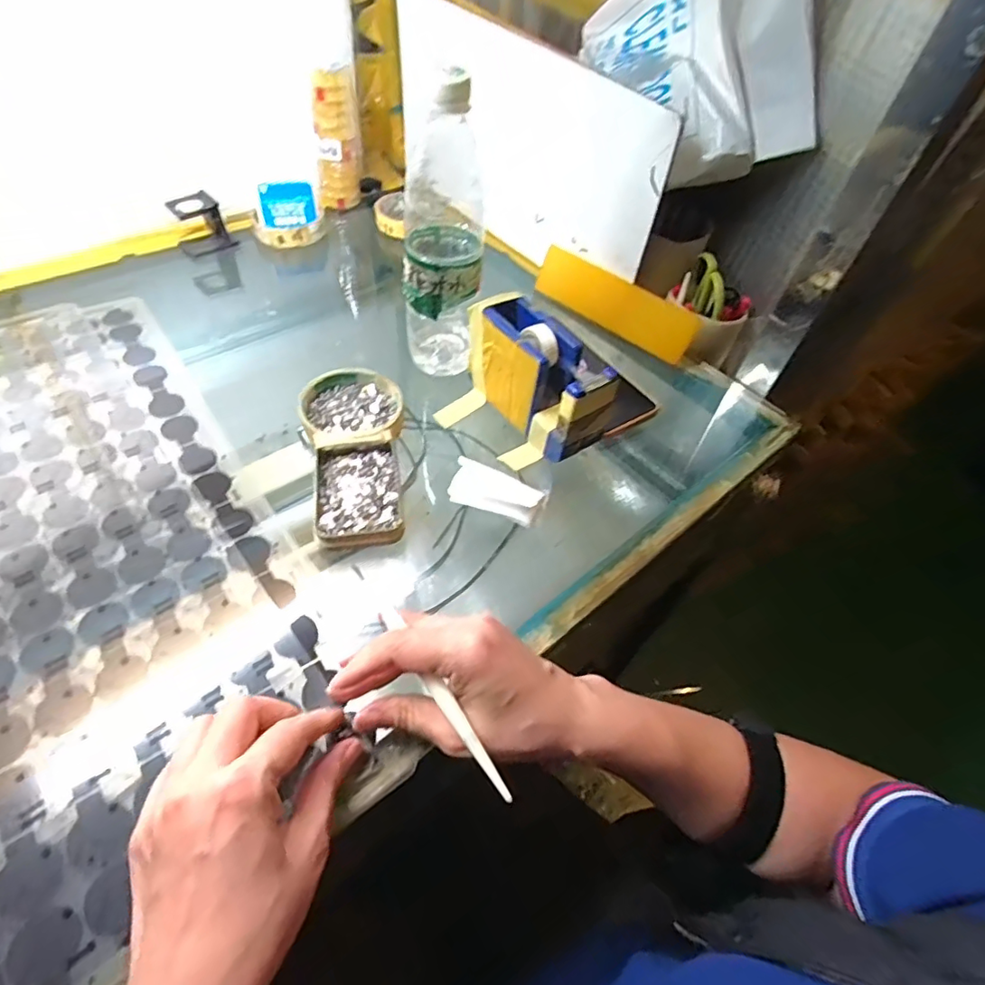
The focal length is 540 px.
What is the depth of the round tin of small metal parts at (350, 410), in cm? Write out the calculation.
Opposite edges: (298, 410), (403, 410)
Real span ≈ 8.7 cm
Span in the image = 403 - 298 = 105 px
Depth = focal length × real span / span in the image = 540 × 8.7 / 105 = 44.7 cm
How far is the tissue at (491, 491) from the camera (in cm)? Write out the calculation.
Opposite edges: (453, 477), (540, 509)
Real span ≈ 7.1 cm
Span in the image = √((540 - 453)² + (509 - 477)²) = 93 px
Depth = focal length × real span / span in the image = 540 × 7.1 / 93 = 41.2 cm
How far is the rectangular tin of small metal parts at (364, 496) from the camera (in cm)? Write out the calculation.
Opposite edges: (359, 448), (359, 547)
Real span ≈ 7.2 cm
Span in the image = 547 - 448 = 99 px
Depth = focal length × real span / span in the image = 540 × 7.2 / 99 = 39.3 cm
